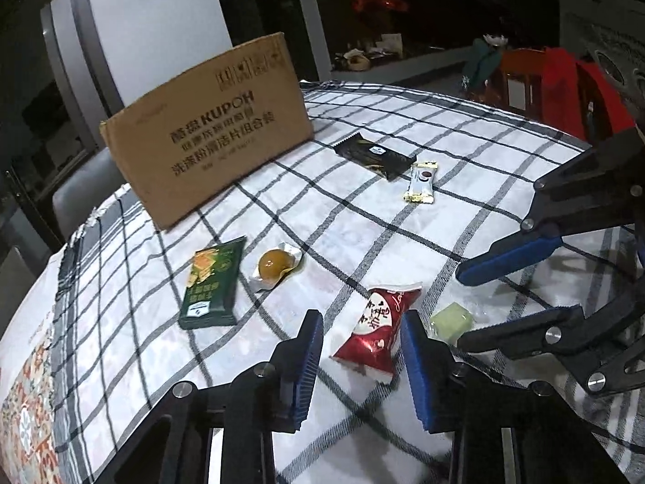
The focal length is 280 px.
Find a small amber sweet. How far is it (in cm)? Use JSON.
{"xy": [274, 262], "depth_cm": 19.6}
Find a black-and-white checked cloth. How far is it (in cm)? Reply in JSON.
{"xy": [360, 464], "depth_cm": 10.9}
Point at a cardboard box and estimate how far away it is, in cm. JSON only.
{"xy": [234, 111], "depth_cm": 26.2}
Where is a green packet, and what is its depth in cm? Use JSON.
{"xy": [208, 301], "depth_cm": 18.0}
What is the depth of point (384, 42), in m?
2.15
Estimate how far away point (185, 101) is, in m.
0.22
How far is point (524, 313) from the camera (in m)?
0.15
